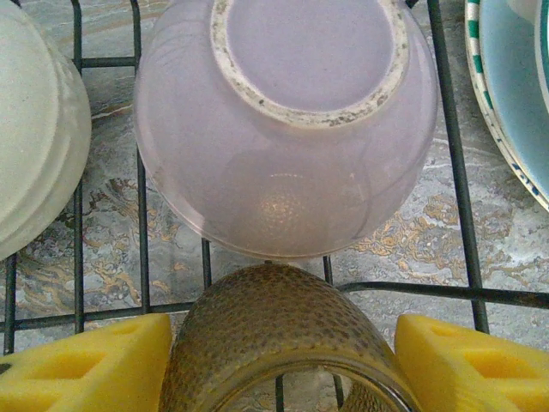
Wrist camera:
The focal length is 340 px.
What depth would a depth sensor at the camera report for the spot at (159, 70)? A rough figure will do.
about 94 mm
What's the depth of the upturned lavender bowl near (292, 129) in this frame? A rough figure will do.
about 82 mm
Of the spot at (235, 106) and the cream bowl near (34, 129), which has the smaller depth?
the spot at (235, 106)
Please identify which of the spot at (341, 369) and the spot at (148, 115) is nearest the camera.
the spot at (341, 369)
Between the cream bowl near (34, 129) and the amber textured cup near (274, 326), what's the distance? A rough figure will do.
about 100 mm
distance from camera to the spot at (518, 95)? A rough figure will do.
about 161 mm
Need depth of the amber textured cup near (274, 326) from the camera. A rough figure will do.
about 77 mm
